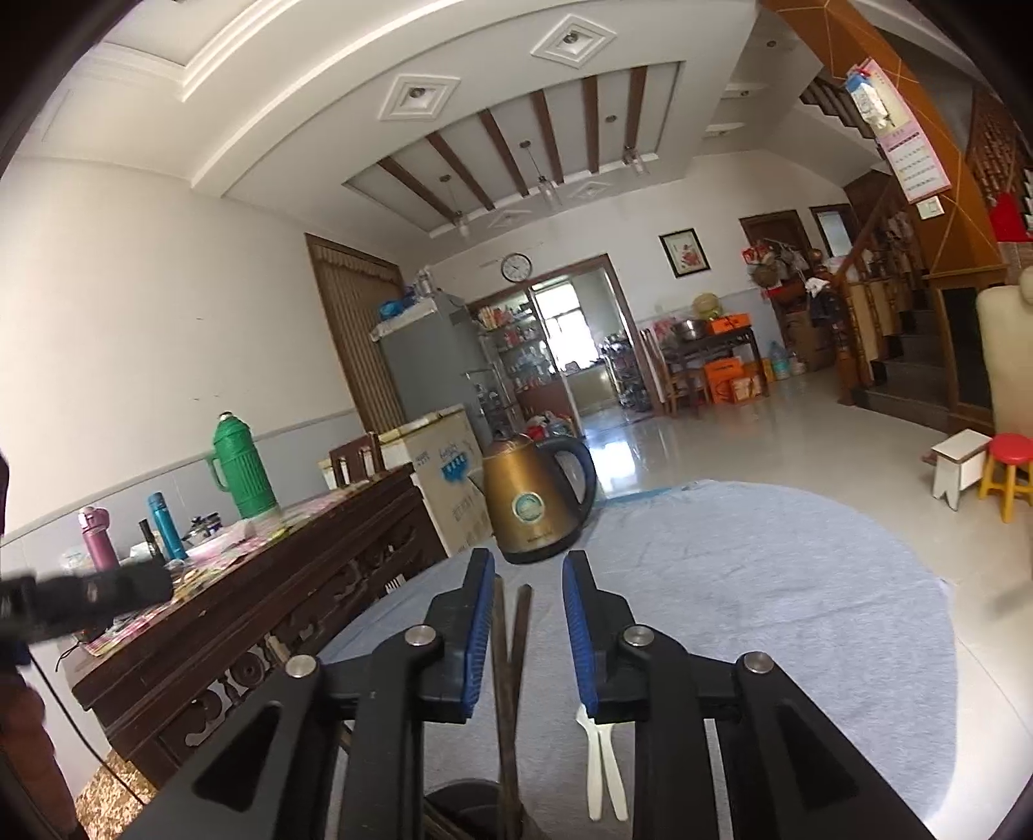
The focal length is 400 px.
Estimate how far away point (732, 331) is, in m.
3.357
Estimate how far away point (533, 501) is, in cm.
65.4
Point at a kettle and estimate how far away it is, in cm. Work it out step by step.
Location: (536, 512)
Edges: (488, 513), (595, 469)
Apparent span = √((595 − 488)² + (513 − 469)²) = 116 px
Real span ≈ 20.8 cm
Distance = focal length × real span / apparent span = 400 × 20.8 / 116 = 71.7 cm
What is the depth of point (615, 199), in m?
3.831
